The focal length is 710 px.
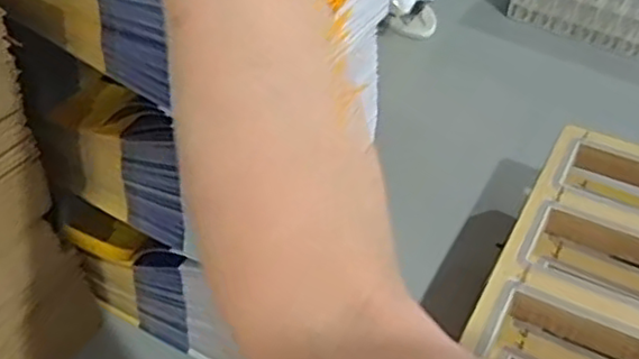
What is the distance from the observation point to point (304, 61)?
0.273m

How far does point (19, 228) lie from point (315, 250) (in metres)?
0.348

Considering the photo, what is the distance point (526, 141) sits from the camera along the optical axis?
122.1 centimetres

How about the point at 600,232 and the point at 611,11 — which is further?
the point at 611,11

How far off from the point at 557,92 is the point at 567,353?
0.665 m

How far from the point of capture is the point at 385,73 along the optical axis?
3.994 feet

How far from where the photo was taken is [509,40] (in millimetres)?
1254

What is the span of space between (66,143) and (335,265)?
41.0 centimetres

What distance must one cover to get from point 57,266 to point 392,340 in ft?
1.366

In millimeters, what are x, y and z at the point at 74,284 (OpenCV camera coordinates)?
(-215, 92, 640)

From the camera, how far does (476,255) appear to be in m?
0.823

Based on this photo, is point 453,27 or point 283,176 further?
point 453,27

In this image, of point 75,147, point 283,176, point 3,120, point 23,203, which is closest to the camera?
point 283,176

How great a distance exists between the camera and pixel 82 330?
676 mm

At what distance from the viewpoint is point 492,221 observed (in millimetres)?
865

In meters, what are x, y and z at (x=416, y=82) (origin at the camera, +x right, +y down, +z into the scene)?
(0.169, -0.170, 1.223)

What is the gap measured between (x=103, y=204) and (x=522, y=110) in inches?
31.66

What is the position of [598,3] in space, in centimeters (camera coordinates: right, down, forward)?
(47.5, -30.0, 117.7)

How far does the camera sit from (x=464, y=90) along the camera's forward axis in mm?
1225

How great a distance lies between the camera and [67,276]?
2.055 feet

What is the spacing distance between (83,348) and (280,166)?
48.5cm

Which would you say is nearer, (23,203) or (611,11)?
(23,203)

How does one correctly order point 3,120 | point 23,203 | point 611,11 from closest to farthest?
point 3,120, point 23,203, point 611,11
